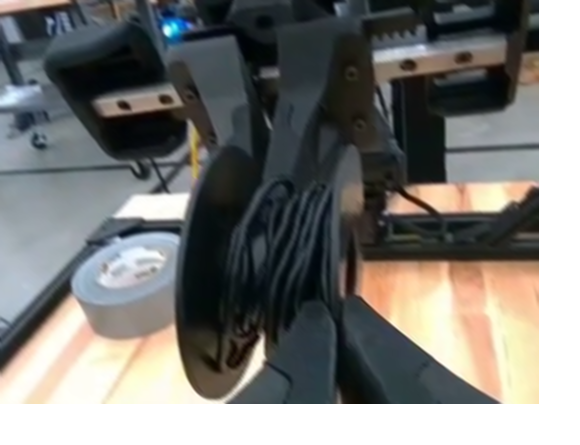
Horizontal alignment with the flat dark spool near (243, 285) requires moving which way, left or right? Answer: Left
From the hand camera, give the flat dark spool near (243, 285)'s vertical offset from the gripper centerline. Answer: Up by 0.004 metres
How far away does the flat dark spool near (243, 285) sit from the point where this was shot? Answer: 0.117 metres
